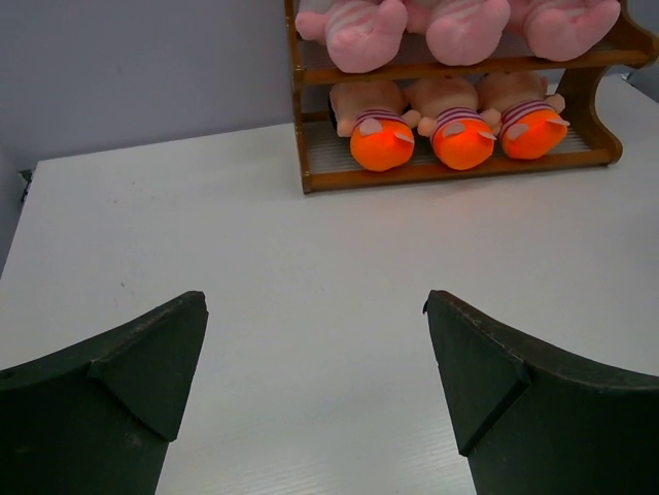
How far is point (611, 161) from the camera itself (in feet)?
2.005

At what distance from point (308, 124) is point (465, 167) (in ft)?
0.908

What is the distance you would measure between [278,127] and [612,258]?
538 millimetres

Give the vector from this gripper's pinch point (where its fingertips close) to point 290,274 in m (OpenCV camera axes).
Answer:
(-0.045, 0.010, 0.348)

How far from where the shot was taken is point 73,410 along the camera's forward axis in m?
0.074

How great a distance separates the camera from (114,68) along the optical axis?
57.8 cm

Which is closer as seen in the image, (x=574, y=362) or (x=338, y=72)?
(x=574, y=362)

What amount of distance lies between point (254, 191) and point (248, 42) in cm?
22.4

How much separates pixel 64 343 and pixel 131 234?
162 millimetres

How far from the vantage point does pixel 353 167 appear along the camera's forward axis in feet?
2.006

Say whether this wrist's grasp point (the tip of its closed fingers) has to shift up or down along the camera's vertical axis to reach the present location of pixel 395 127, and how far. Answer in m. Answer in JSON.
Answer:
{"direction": "up", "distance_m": 0.186}

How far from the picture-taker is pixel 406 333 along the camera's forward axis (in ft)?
1.464

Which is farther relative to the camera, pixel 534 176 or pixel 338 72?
pixel 534 176

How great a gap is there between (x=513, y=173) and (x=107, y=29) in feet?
2.017

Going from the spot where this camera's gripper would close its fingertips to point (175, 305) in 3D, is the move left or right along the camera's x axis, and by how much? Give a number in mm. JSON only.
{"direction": "left", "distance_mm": 43}

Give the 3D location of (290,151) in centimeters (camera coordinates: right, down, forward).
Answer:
(-6.7, -16.6, 65.4)

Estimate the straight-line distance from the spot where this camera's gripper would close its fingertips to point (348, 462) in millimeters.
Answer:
276

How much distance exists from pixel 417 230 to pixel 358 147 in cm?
13.7

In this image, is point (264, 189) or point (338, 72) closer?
point (338, 72)

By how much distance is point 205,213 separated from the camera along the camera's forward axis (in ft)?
1.849

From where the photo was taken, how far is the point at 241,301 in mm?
473

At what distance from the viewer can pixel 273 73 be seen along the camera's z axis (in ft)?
2.110

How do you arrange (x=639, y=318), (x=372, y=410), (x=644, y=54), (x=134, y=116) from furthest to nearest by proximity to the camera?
1. (x=134, y=116)
2. (x=644, y=54)
3. (x=639, y=318)
4. (x=372, y=410)

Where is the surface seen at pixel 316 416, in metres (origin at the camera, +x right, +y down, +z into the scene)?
(-0.015, 0.158, 0.390)

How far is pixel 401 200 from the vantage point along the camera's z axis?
1.900ft

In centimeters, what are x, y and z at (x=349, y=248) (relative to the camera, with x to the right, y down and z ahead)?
(2.2, -0.7, 52.4)

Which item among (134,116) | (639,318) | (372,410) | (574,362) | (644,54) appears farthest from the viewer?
(134,116)
